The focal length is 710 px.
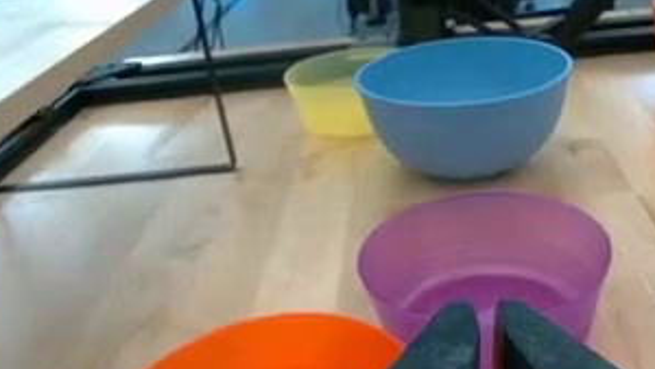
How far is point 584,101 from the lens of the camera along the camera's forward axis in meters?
0.588

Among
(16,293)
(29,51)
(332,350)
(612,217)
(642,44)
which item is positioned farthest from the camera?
(642,44)

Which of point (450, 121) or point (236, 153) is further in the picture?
point (236, 153)

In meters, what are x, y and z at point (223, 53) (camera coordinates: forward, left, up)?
(0.842, 0.114, 0.149)

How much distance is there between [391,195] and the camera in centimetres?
48.8

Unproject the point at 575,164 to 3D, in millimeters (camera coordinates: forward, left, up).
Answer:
(484, -176, 14)

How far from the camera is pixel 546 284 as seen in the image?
359 mm

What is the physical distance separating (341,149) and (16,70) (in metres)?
0.284

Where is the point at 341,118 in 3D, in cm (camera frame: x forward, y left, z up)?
(58.8, -1.4, 5.3)

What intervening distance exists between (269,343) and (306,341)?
1.6 cm

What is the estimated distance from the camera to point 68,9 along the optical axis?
453 mm

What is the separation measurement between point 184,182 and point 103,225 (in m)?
0.072

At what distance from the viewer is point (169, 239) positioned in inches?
19.12

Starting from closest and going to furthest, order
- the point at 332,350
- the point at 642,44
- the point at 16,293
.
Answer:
1. the point at 332,350
2. the point at 16,293
3. the point at 642,44

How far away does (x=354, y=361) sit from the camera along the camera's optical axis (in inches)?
11.50

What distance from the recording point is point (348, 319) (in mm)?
290

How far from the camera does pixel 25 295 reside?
0.449 m

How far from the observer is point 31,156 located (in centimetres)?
67.1

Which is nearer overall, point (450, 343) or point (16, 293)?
point (450, 343)

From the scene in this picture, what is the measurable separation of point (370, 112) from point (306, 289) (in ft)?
0.438

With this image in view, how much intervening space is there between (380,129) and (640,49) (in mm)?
370

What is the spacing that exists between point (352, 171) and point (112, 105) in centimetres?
34.4

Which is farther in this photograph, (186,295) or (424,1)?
(424,1)
